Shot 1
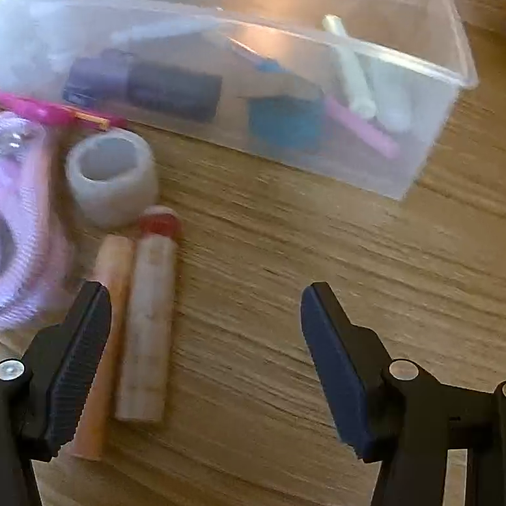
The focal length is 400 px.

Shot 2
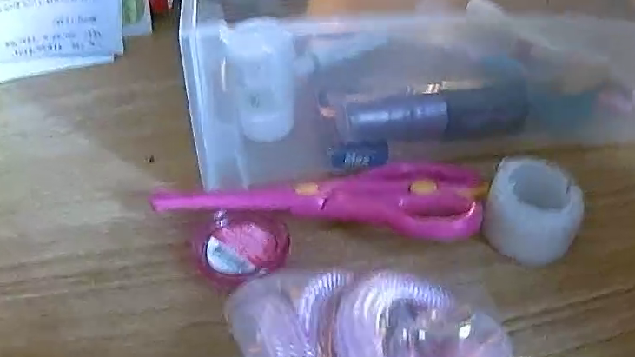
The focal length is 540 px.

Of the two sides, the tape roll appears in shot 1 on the left.
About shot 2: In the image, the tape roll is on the right.
